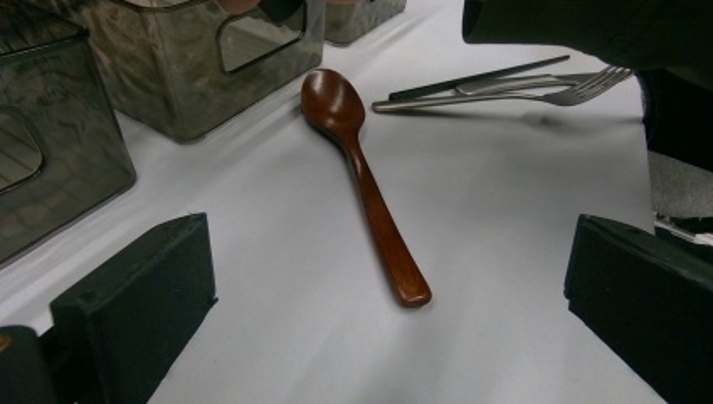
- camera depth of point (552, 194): 9.0 in
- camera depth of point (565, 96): 11.8 in
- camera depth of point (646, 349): 2.6 in
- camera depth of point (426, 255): 7.3 in
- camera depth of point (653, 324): 2.6 in
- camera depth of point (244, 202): 7.6 in
